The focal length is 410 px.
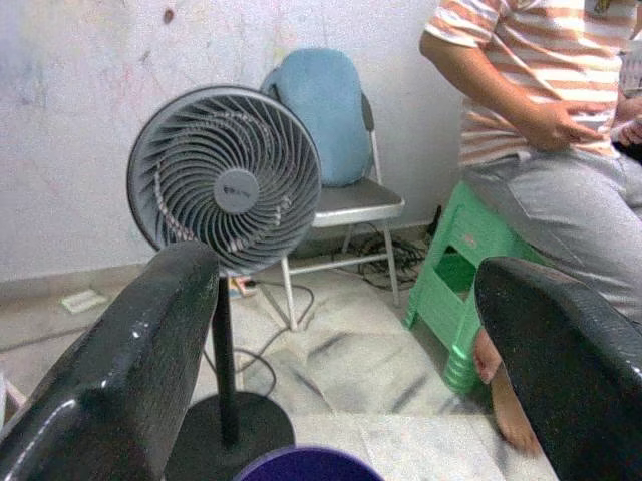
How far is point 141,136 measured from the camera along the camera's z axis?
0.49m

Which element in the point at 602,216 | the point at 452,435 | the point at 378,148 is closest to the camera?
the point at 602,216

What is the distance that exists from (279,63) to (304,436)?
1.11m

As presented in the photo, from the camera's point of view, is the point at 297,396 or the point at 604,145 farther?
the point at 297,396

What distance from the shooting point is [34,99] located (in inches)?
42.96

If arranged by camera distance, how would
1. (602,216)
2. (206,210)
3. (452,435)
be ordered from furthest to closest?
1. (452,435)
2. (602,216)
3. (206,210)

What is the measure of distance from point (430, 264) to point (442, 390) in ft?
1.18

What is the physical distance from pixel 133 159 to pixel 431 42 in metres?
0.70

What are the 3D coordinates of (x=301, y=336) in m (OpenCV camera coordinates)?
(-0.070, 0.290, 1.260)

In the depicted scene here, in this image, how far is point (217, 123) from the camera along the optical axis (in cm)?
53.1

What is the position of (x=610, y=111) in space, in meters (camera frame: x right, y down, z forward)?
(0.614, -0.280, 0.875)

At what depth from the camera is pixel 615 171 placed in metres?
0.85

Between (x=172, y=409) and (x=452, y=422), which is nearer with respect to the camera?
(x=172, y=409)

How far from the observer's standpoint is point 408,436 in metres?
0.99

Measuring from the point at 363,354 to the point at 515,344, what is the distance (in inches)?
46.43

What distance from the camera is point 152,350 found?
0.06 meters

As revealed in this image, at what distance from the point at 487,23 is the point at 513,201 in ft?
1.24

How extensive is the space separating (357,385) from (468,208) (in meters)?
0.56

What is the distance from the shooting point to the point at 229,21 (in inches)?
48.04

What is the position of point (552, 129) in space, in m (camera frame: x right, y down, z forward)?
(0.450, -0.222, 0.805)

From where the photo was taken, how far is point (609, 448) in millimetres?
60

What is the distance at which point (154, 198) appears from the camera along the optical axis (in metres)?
0.53

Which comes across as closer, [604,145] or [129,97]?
[604,145]
